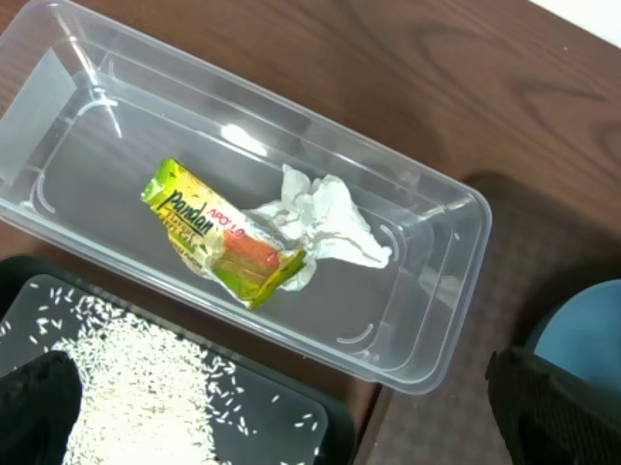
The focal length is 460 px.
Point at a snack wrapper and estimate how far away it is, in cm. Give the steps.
Position in the image: (228, 250)
Endpoints: (192, 270), (235, 209)
Span in the image = √((235 − 192)² + (270 − 209)²) = 75 px
Physical span ≈ 5.6 cm
Distance from the camera = focal length × physical span ÷ span in the image = 460 × 5.6 ÷ 75 = 34.3 cm
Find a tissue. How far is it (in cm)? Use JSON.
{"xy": [313, 216], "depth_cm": 33.9}
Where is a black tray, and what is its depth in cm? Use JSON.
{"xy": [20, 274], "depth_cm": 33.3}
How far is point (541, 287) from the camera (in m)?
0.394
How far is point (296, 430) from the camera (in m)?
0.338
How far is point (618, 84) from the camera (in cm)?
46.2
